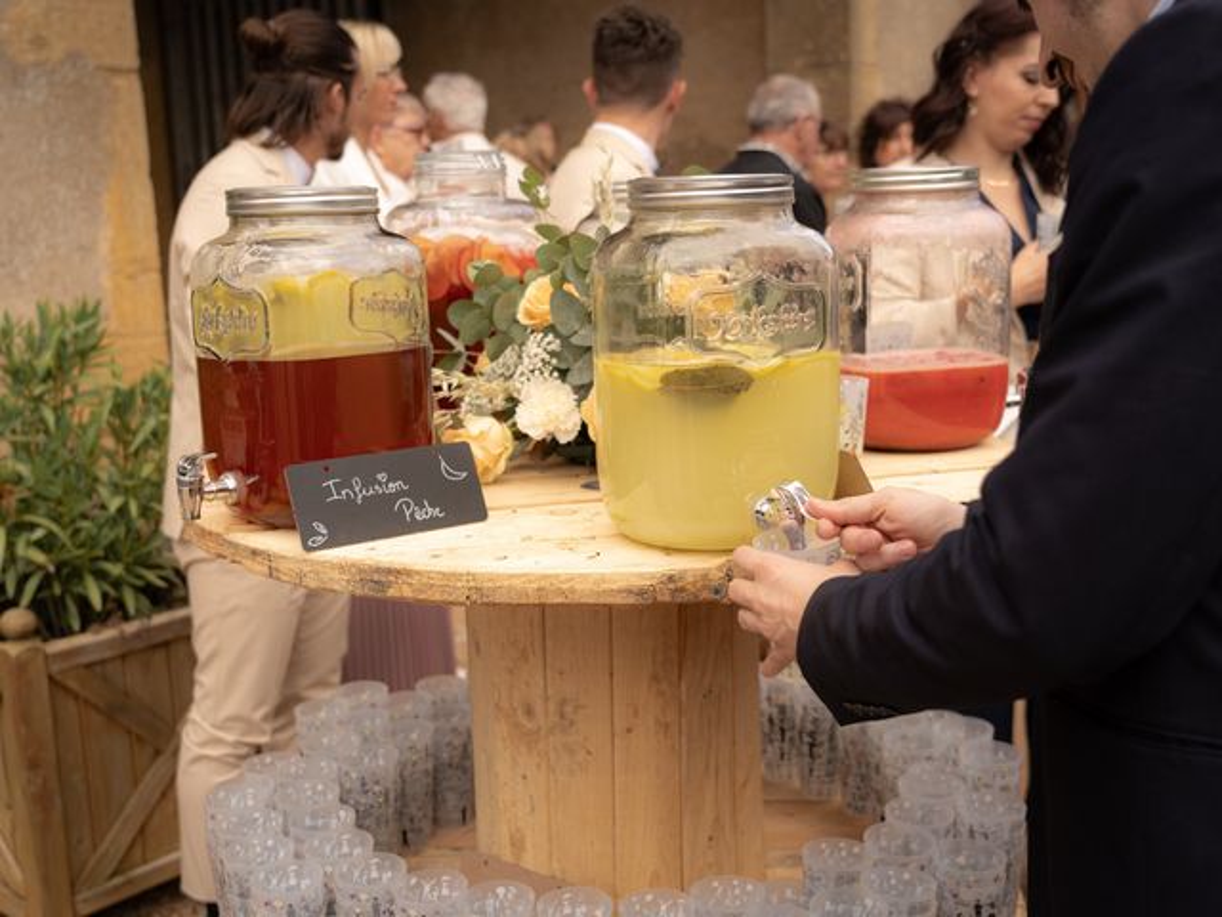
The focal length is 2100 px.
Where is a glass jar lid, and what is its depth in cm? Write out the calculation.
Pixel: (709, 191)
Edges: (629, 193), (793, 188)
Span in the image = √((793 − 629)² + (193 − 188)²) = 164 px
True span ≈ 12.3 cm
Depth = focal length × true span / span in the image = 2100 × 12.3 / 164 = 157.5 cm
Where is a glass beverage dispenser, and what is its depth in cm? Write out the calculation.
Pixel: (713, 360)
Edges: (697, 547), (724, 176)
Span in the image = √((724 − 697)² + (547 − 176)²) = 372 px
True span ≈ 27.9 cm
Depth = focal length × true span / span in the image = 2100 × 27.9 / 372 = 157.5 cm
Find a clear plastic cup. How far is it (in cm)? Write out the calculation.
Pixel: (415, 782)
Edges: (415, 721), (415, 851)
Span in the image = 851 − 721 = 130 px
True span ≈ 12.8 cm
Depth = focal length × true span / span in the image = 2100 × 12.8 / 130 = 206.8 cm
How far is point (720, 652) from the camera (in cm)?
182.3
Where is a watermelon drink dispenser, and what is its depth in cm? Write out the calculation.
Pixel: (925, 306)
Edges: (913, 169), (938, 447)
Span in the image = √((938 − 913)² + (447 − 169)²) = 279 px
True span ≈ 25.2 cm
Depth = focal length × true span / span in the image = 2100 × 25.2 / 279 = 189.7 cm
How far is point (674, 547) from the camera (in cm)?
159.3
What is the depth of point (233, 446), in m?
1.676
